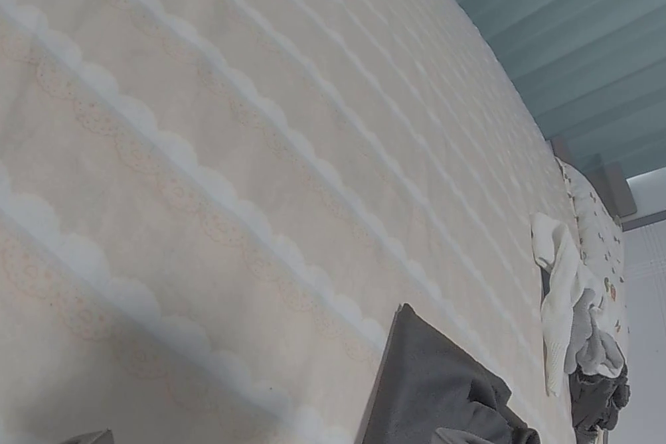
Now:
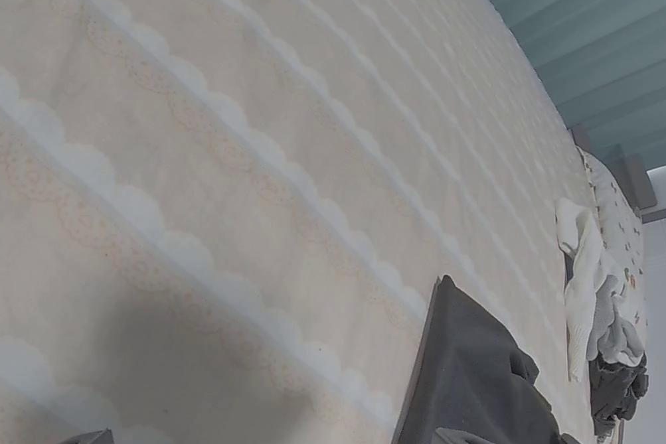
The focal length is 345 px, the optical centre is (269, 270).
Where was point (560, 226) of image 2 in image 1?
[535, 241]
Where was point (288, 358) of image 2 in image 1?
[237, 398]
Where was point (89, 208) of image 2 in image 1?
[34, 258]
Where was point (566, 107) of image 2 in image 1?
[545, 118]
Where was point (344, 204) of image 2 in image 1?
[299, 239]
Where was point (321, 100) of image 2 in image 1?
[278, 132]
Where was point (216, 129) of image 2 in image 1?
[164, 170]
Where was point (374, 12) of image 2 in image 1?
[340, 34]
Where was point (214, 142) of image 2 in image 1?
[161, 184]
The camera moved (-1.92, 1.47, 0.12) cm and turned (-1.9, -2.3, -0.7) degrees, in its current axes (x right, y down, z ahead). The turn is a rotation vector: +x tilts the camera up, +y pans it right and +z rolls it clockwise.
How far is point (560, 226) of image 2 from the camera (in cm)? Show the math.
Match in image 1: (535, 241)
Lens distortion: too large to triangulate
Estimated depth ≈ 49.1 cm
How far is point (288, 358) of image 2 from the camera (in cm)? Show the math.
Match in image 1: (237, 398)
Lens distortion: small
With the camera's turn undone = (237, 398) rotated by (1.9, 2.3, 0.7) degrees = (250, 384)
Disparity in x = 250 − 288 = -38 px
Pixels from centre = 250 − 269 = -19 px
Depth = (focal length × move right − pixels from centre × move ahead) / disparity = (345 × (-1.92) − (-19) × 0.12) / (-38) = (-662.4 − (-2.28)) / (-38) = -660.12 / (-38) = 17.4 cm
